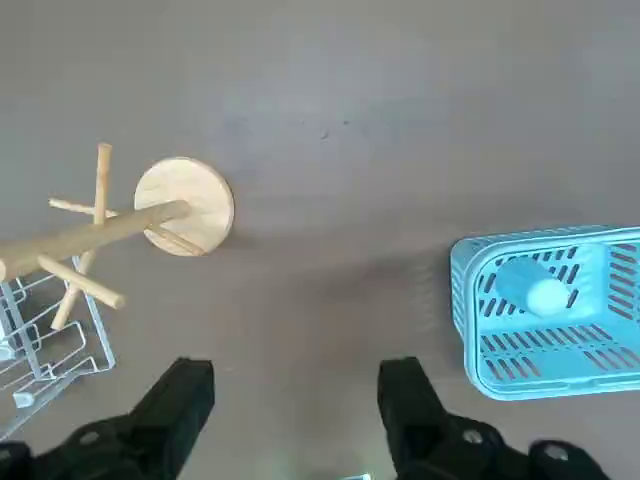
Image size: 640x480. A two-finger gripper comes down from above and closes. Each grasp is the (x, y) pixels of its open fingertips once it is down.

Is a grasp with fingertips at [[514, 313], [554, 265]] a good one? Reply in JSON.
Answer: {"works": true}

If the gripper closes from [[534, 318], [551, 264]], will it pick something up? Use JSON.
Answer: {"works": true}

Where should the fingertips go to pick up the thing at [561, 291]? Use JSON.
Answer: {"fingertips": [[516, 314], [555, 266]]}

